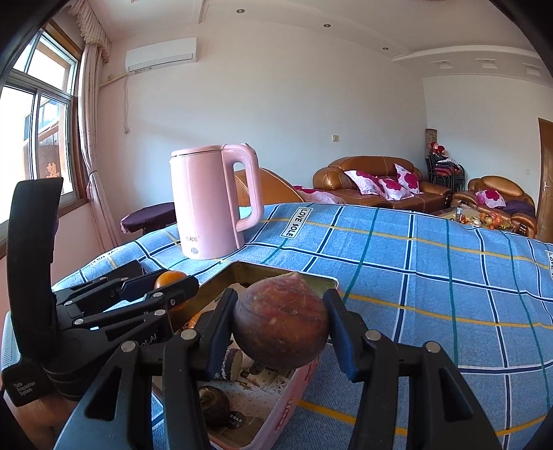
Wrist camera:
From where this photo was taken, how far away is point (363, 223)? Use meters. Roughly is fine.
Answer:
0.39m.
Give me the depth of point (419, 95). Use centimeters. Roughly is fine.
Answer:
283cm.
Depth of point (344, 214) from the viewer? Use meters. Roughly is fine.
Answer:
0.43m.
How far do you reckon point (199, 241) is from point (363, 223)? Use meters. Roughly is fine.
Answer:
0.32m.
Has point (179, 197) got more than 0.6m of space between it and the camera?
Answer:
Nope.
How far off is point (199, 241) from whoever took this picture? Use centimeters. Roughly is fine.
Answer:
39cm.
